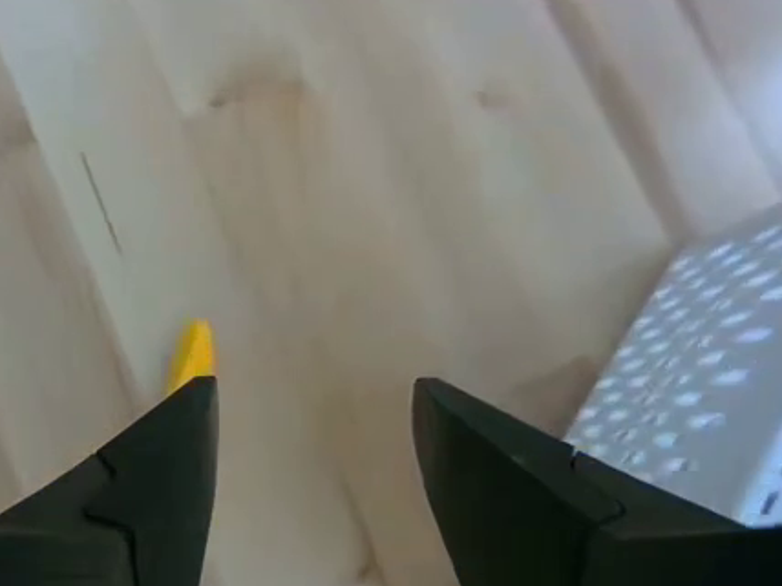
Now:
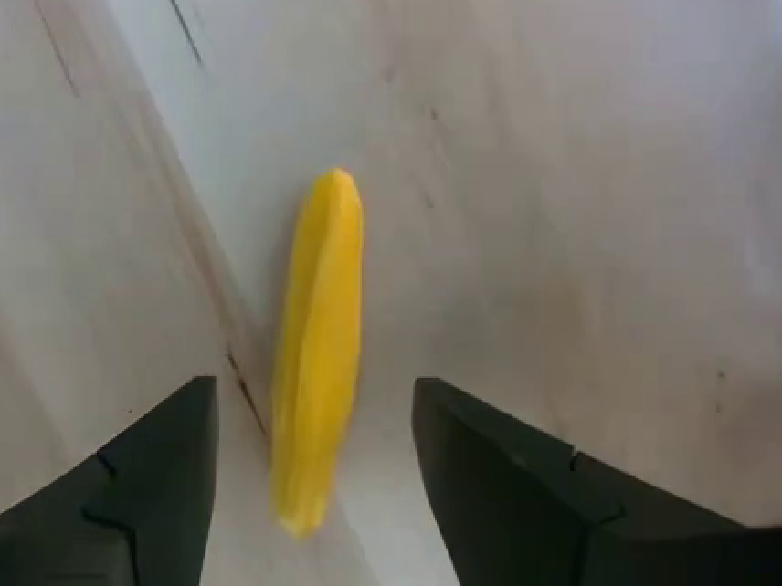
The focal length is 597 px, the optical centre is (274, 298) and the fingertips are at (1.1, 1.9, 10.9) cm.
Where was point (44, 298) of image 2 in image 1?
[16, 390]
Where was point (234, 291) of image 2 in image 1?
[135, 390]
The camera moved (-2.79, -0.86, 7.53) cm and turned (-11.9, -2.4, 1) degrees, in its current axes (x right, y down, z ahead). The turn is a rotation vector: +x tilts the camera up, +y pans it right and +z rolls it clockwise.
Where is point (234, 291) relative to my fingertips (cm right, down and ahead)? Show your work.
Same point in image 1: (135, 390)
Lens distortion: small
Without the rotation = (135, 390) rotated by (11.9, 2.4, -1) degrees = (163, 267)
Disparity in x = 163 - 234 = -71 px
Pixels from centre = 163 - 274 = -111 px
Depth = (focal length · move right - pixels from centre · move ahead) / disparity = (597 · (-2.79) - (-111) · 7.53) / (-71) = (-1665.63 - (-835.83)) / (-71) = -829.8 / (-71) = 11.7 cm
Right of the camera = (x - centre x) · depth / focal length = (234 - 274) · 11.7 / 597 = -0.8 cm
Down from the camera = (y - centre y) · depth / focal length = (291 - 298) · 11.7 / 597 = -0.1 cm
Offset = (right, down, depth) - fingertips = (-0.8, -0.1, 11.7) - (1.1, 1.9, 10.9) = (-1.9, -2.0, 0.8) cm
If I closed now, would that point be between the fingertips? maybe
